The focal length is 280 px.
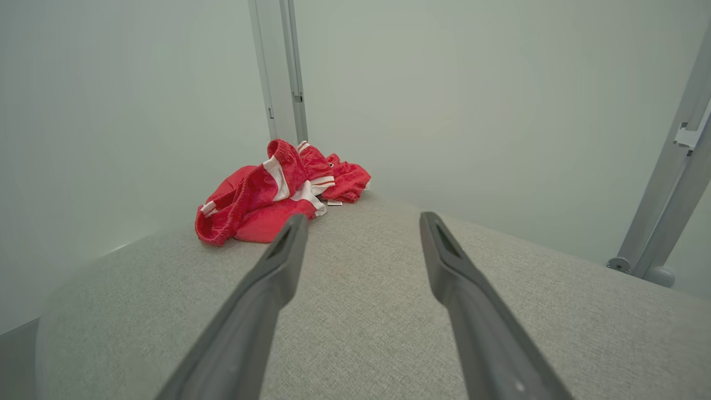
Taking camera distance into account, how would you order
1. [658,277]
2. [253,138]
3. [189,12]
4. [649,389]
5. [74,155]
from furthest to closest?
[253,138] → [189,12] → [74,155] → [658,277] → [649,389]

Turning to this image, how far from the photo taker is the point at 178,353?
24.9 centimetres

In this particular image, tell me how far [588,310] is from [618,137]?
0.393m

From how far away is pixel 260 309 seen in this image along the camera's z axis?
0.070 metres

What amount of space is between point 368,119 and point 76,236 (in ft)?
2.700

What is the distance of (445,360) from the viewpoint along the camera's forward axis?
8.80 inches

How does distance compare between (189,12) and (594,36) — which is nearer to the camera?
(594,36)

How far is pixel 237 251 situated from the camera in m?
0.378

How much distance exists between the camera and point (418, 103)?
0.723 meters

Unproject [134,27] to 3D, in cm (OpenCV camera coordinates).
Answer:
(-52.6, -41.1, 63.8)

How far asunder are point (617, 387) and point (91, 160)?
0.968 m

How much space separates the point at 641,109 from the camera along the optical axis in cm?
45.2

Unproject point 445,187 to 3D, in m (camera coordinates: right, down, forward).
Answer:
(0.241, -0.034, 0.751)

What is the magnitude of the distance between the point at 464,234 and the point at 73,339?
18.90 inches

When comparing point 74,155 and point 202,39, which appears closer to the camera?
point 74,155

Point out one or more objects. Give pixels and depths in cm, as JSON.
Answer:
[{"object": "garment", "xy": [273, 191], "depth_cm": 40.1}]

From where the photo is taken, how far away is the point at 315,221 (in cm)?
43.9

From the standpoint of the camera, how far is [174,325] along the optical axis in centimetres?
27.7
